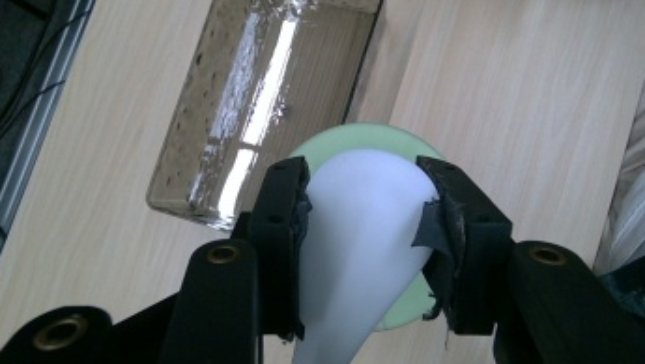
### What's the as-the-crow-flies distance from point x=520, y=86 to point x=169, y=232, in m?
0.397 metres

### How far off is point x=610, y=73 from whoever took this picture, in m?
0.389 metres

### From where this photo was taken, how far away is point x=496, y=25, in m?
0.408 metres

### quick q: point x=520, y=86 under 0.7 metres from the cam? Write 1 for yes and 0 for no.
1

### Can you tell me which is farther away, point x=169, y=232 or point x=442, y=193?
Point x=169, y=232

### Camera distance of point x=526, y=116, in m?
0.397 metres

